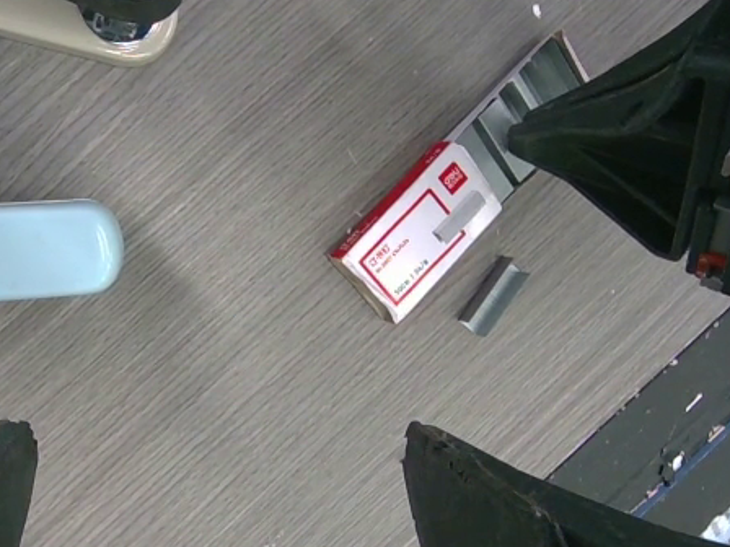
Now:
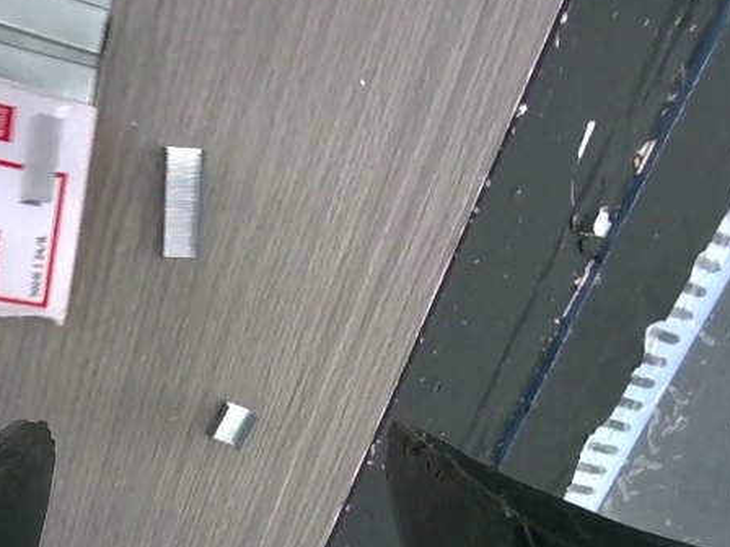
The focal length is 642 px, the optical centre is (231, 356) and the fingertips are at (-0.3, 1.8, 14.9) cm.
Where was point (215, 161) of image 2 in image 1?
[523, 282]
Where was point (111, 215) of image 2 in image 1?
[451, 276]
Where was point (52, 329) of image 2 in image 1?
[372, 324]
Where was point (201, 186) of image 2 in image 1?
[505, 291]
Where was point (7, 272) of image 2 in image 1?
[393, 268]
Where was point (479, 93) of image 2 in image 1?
[660, 338]
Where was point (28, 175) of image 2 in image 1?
[448, 219]
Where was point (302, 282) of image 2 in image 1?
[516, 391]
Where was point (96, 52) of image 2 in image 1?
[518, 181]
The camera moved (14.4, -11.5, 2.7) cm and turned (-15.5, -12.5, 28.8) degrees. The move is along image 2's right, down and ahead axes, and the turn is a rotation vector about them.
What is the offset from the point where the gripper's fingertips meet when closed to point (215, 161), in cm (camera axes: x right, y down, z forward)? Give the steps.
In image 1: (523, 282)
Lens distortion: small
Corrected for the turn = (523, 282) rotated by (15.5, 12.5, -28.8) degrees = (610, -133)
Shift in x = 610 - 215 = 395 px
Pixels from centre = 610 - 231 = 379 px
Depth = (focal length * move right - pixels from centre * move ahead) / shift = (642 * 14.4 - 379 * 2.7) / 395 = (9244.8 - 1023.3) / 395 = 8221.5 / 395 = 20.8 cm
Right of the camera = (x - centre x) * depth / focal length = (215 - 231) * 20.8 / 642 = -0.5 cm
Down from the camera = (y - centre y) * depth / focal length = (161 - 356) * 20.8 / 642 = -6.3 cm
Offset = (right, down, depth) - fingertips = (-0.5, -6.3, 20.8) - (-0.3, 1.8, 14.9) = (-0.2, -8.1, 5.9) cm
Between the fingers? no
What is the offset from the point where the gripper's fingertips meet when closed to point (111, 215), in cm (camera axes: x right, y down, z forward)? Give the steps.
In image 1: (451, 276)
Lens distortion: small
Corrected for the turn = (451, 276) rotated by (15.5, 12.5, -28.8) degrees = (519, -84)
Shift in x = 519 - 111 = 408 px
Pixels from centre = 519 - 231 = 288 px
Depth = (focal length * move right - pixels from centre * move ahead) / shift = (642 * 14.4 - 288 * 2.7) / 408 = (9244.8 - 777.6) / 408 = 8467.2 / 408 = 20.8 cm
Right of the camera = (x - centre x) * depth / focal length = (111 - 231) * 20.8 / 642 = -3.9 cm
Down from the camera = (y - centre y) * depth / focal length = (215 - 356) * 20.8 / 642 = -4.6 cm
Offset = (right, down, depth) - fingertips = (-3.9, -4.6, 20.8) - (-0.3, 1.8, 14.9) = (-3.6, -6.4, 5.9) cm
Between the fingers? no
